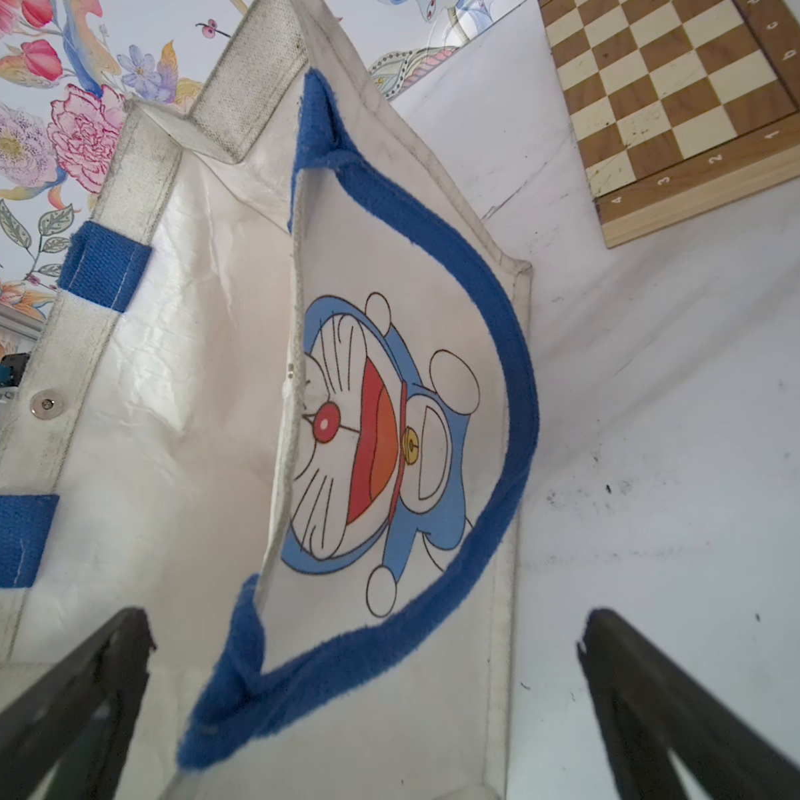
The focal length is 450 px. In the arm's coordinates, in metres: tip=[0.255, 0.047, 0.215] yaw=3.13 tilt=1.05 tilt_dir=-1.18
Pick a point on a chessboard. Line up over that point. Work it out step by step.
Chessboard: at (709, 104)
Where the gripper would land: (575, 631)
Gap right in the picture ≈ 0.136 m
Gap up in the picture ≈ 0.267 m
Picture right, in the arm's axes = (cos(yaw), sin(yaw)) = (cos(3.13), sin(3.13)) = (-1.000, 0.012)
Picture up, in the arm's axes = (-sin(yaw), cos(yaw)) = (-0.012, -1.000)
Move = gap right × picture right + gap up × picture up = 0.136 × (-1.000, 0.012) + 0.267 × (-0.012, -1.000) = (-0.139, -0.265) m
New position = tip + move = (0.255, 0.047) + (-0.139, -0.265) = (0.116, -0.218) m
Length of the move = √((-0.139)² + (-0.265)²) = 0.299 m
Already lined up (within 0.02 m)? 0.299 ≥ 0.02, so no
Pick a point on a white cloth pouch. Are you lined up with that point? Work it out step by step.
White cloth pouch: at (225, 307)
Where the gripper would land: (575, 631)
Gap right in the picture ≈ -0.148 m
Gap up in the picture ≈ 0.172 m
Picture right, in the arm's axes = (cos(yaw), sin(yaw)) = (cos(3.13), sin(3.13)) = (-1.000, 0.012)
Picture up, in the arm's axes = (-sin(yaw), cos(yaw)) = (-0.012, -1.000)
Move = gap right × picture right + gap up × picture up = -0.148 × (-1.000, 0.012) + 0.172 × (-0.012, -1.000) = (0.146, -0.174) m
New position = tip + move = (0.255, 0.047) + (0.146, -0.174) = (0.401, -0.127) m
Length of the move = √(0.146² + (-0.174)²) = 0.227 m
Lined up (within 0.02 m)? 0.227 ≥ 0.02, so no
